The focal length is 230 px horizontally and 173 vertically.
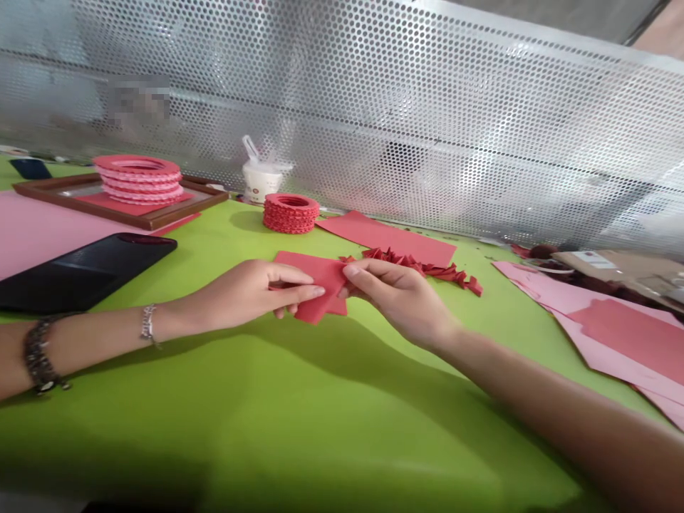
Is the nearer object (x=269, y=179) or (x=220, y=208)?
(x=220, y=208)

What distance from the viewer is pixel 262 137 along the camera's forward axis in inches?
51.78

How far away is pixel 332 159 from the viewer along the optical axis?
1.514 m

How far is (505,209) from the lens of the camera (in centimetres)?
111.0

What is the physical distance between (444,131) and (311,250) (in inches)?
66.25

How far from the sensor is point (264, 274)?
0.169 m

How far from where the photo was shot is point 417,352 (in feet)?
0.763

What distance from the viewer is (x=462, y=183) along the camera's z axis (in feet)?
4.451

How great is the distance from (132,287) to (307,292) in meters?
0.186

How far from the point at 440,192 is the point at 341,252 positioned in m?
1.096

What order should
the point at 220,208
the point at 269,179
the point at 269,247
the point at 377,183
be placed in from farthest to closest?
the point at 377,183, the point at 269,179, the point at 220,208, the point at 269,247

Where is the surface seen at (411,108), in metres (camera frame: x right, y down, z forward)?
(0.400, -1.167, 1.390)

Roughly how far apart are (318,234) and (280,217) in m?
0.094

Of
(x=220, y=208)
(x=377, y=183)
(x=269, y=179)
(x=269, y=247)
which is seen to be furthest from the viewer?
(x=377, y=183)

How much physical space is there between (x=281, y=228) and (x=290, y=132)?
1343mm

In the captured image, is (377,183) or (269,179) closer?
(269,179)

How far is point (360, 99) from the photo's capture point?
4.217 feet

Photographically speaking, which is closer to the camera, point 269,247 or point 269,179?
point 269,247

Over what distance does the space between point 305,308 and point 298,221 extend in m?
0.279

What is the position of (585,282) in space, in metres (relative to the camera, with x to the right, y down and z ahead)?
(0.525, 0.075, 0.558)

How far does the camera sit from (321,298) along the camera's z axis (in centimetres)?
19.7

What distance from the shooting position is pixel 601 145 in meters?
1.731

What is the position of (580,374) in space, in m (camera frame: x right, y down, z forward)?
(0.252, 0.166, 0.274)
